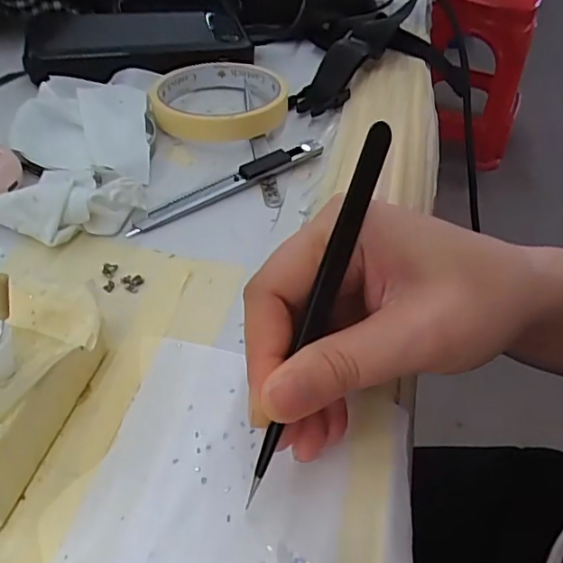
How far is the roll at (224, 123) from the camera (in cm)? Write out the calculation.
Opposite edges: (149, 101), (287, 101)
Actual size across the view ≈ 9.1 cm
Size in the image = 287 − 149 = 138 px
Focal length ≈ 550 px
Distance = focal length × actual size ÷ size in the image = 550 × 9.1 ÷ 138 = 36.3 cm
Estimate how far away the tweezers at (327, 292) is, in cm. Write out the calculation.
Opposite edges: (385, 122), (245, 508)
Actual size across the view ≈ 13.7 cm
Size in the image = √((385 − 245)² + (508 − 122)²) = 411 px
Distance = focal length × actual size ÷ size in the image = 550 × 13.7 ÷ 411 = 18.3 cm
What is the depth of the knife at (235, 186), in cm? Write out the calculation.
Opposite edges: (127, 232), (322, 146)
Actual size across the view ≈ 12.1 cm
Size in the image = √((322 − 127)² + (232 − 146)²) = 213 px
Distance = focal length × actual size ÷ size in the image = 550 × 12.1 ÷ 213 = 31.2 cm
